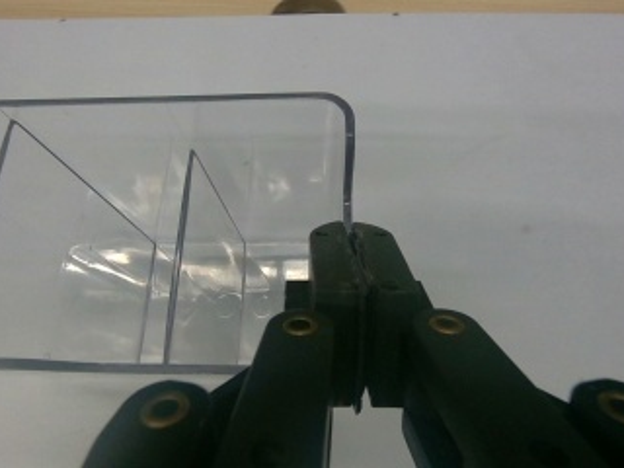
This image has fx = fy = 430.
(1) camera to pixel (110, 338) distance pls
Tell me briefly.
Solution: Roughly 7.8 inches.
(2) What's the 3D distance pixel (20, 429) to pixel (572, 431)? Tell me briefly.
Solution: ~9.0 inches
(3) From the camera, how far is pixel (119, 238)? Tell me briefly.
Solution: 8.3 inches, roughly.
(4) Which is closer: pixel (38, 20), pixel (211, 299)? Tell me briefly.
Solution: It looks like pixel (211, 299) is nearer.
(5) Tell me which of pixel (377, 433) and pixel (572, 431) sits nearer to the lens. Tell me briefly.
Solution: Pixel (572, 431) is closer.
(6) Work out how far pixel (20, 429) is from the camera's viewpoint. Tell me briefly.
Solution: Pixel (20, 429) sits about 7.6 inches away.
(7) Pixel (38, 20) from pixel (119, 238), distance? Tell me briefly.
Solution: About 6.3 inches apart.
